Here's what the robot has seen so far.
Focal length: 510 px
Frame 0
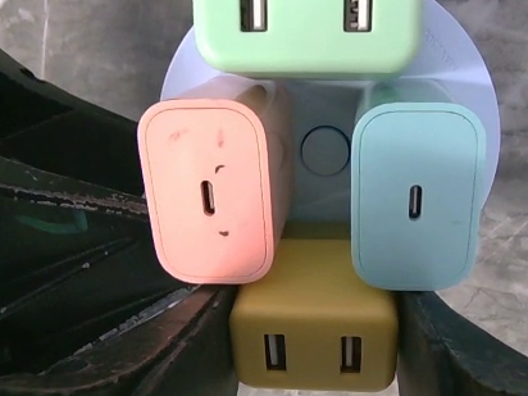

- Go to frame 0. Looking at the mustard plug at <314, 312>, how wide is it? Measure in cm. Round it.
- approx. 4 centimetres
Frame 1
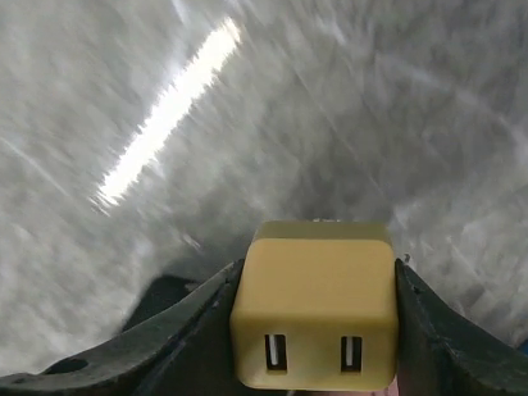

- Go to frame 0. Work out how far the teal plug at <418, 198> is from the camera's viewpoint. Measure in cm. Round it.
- approx. 11 centimetres
